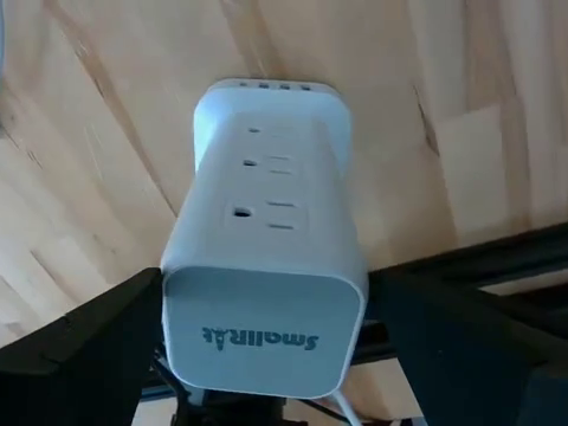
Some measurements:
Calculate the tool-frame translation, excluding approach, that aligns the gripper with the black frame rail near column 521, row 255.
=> The gripper should go 185 millimeters right and 60 millimeters down.
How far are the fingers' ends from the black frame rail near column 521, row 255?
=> I'd put it at 241 millimeters.
